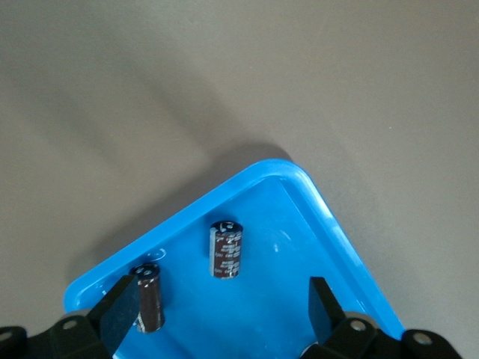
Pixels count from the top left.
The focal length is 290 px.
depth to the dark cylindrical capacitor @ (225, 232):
25.3 cm
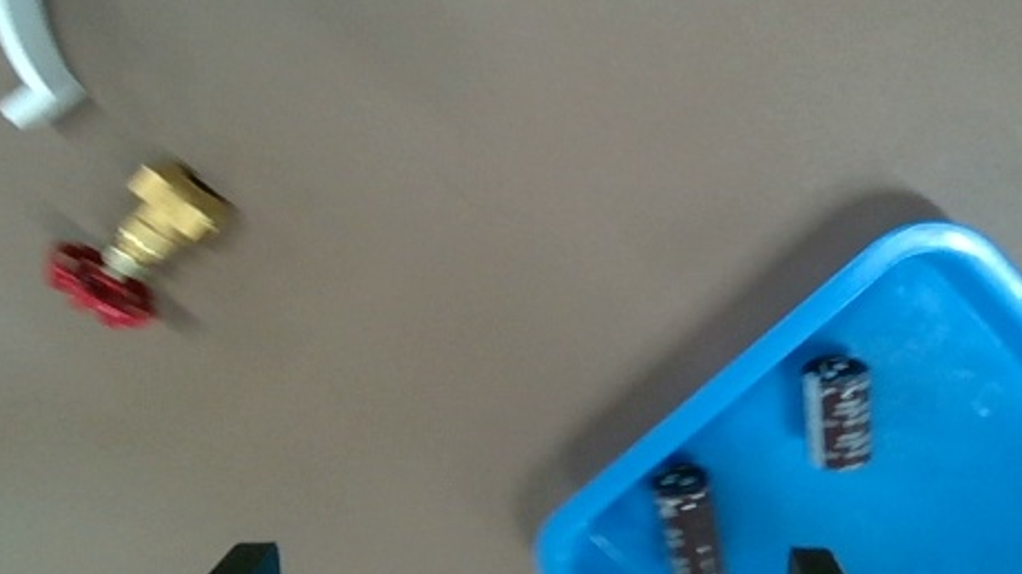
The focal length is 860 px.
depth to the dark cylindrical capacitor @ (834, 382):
38.0 cm
